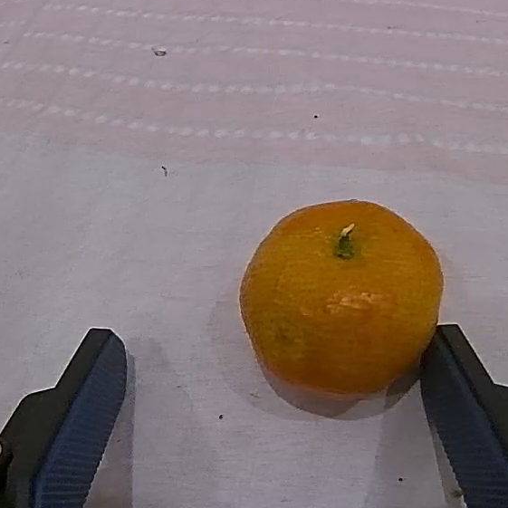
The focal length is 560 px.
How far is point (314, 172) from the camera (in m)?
0.157
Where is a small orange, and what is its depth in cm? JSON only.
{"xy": [341, 290], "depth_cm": 10.0}
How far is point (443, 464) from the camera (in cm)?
10.6
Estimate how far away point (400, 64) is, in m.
0.186
